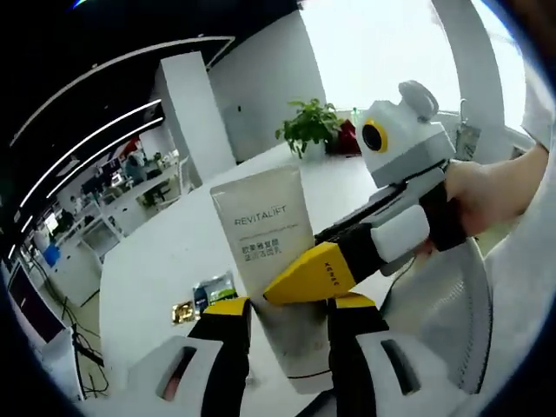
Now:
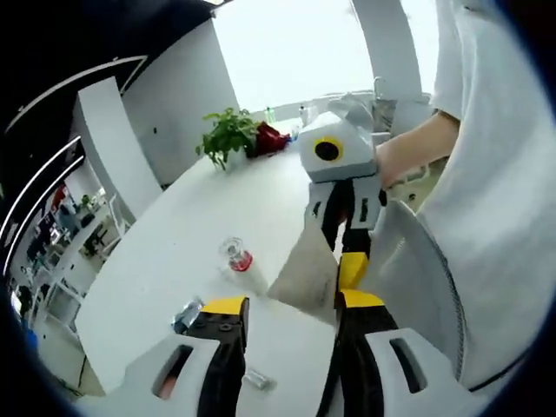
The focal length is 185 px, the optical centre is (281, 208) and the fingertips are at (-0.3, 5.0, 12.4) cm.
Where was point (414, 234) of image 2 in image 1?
[473, 276]
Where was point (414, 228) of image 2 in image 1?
[475, 268]
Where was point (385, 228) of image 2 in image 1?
[443, 263]
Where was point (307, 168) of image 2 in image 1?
[368, 166]
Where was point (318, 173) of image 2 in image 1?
[378, 173]
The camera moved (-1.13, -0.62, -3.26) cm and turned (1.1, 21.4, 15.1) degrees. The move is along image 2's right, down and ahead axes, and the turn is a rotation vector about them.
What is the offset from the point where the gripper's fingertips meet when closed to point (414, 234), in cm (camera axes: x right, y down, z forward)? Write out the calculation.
Same point in image 1: (473, 276)
Lens distortion: too large to triangulate
Depth ≈ 20.3 cm
Right of the camera ≈ 18.2 cm
Down from the camera ≈ 3.5 cm
From the fingertips = (right, down, depth) − fingertips = (18.2, 3.5, 20.3) − (-0.3, 5.0, 12.4) = (18.5, -1.5, 7.9) cm
Between the fingers? no
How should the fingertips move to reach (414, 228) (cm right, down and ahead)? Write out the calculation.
Same point in image 1: (475, 268)
Lens distortion: too large to triangulate
Depth ≈ 20.5 cm
Right of the camera ≈ 18.3 cm
Down from the camera ≈ 2.7 cm
From the fingertips = (right, down, depth) − fingertips = (18.3, 2.7, 20.5) − (-0.3, 5.0, 12.4) = (18.6, -2.3, 8.1) cm
Between the fingers? no
